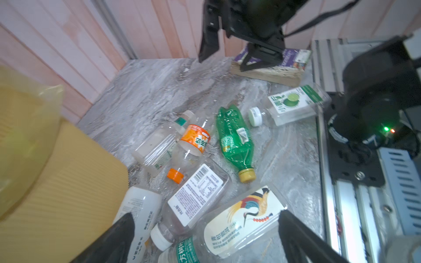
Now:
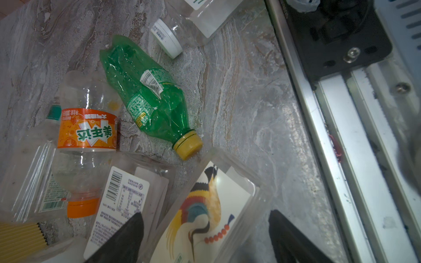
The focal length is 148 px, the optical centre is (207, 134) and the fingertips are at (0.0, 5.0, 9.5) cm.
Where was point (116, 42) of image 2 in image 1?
[231, 107]
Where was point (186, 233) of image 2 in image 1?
[242, 212]
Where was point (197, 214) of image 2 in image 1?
[252, 206]
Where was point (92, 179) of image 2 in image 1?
[187, 164]
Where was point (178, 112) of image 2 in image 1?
[249, 155]
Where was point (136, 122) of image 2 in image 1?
[223, 148]
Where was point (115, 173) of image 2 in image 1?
[204, 168]
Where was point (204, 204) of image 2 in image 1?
[257, 202]
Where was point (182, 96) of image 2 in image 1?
[253, 148]
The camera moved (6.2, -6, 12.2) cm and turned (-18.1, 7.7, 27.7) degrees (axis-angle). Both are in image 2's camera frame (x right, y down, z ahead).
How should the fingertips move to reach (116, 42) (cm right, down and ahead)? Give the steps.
Same point in image 1: (231, 107)
Lens distortion: small
Without the rotation = (231, 107) rotated by (18.1, -7.7, -27.7) degrees = (184, 52)
Shift in x = 184 - 116 = 68 px
Pixels from centre = 184 - 207 = -23 px
Depth = (focal length × move right - pixels from centre × move ahead) / shift = (148 × 6.2 - (-23) × 12.2) / 68 = (917.6 - (-280.6)) / 68 = 1198.2 / 68 = 17.6 cm
Right of the camera ≈ -10.8 cm
Down from the camera ≈ -10.3 cm
From the fingertips = (right, down, depth) - fingertips = (-10.8, -10.3, 17.6) - (0.0, 5.0, 9.5) = (-10.8, -15.3, 8.1) cm
Between the fingers? no
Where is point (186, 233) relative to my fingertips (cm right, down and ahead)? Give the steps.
Same point in image 1: (242, 212)
Lens distortion: small
Without the rotation = (242, 212) rotated by (18.1, -7.7, -27.7) degrees = (238, 142)
Shift in y = 142 - 233 = -91 px
Pixels from centre = 142 - 134 = 8 px
Depth = (focal length × move down - pixels from centre × move ahead) / shift = (148 × (-6) - 8 × 12.2) / (-91) = (-888 - 97.6) / (-91) = -985.6 / (-91) = 10.8 cm
Right of the camera ≈ -1.5 cm
Down from the camera ≈ 6.8 cm
From the fingertips = (right, down, depth) - fingertips = (-1.5, 6.8, 10.8) - (0.0, 5.0, 9.5) = (-1.5, 1.8, 1.3) cm
Between the fingers? no
